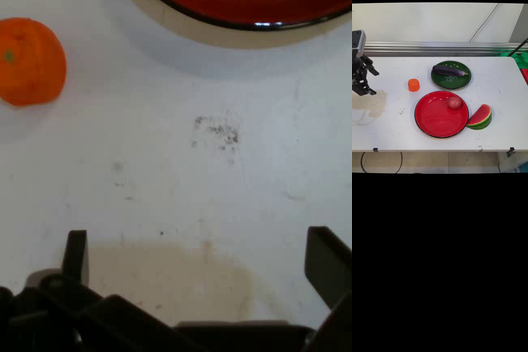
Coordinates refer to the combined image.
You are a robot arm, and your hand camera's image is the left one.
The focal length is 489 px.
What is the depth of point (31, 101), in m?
0.375
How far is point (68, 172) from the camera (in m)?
0.390
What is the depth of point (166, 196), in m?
0.376
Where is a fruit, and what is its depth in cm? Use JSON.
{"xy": [23, 61], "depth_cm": 34.4}
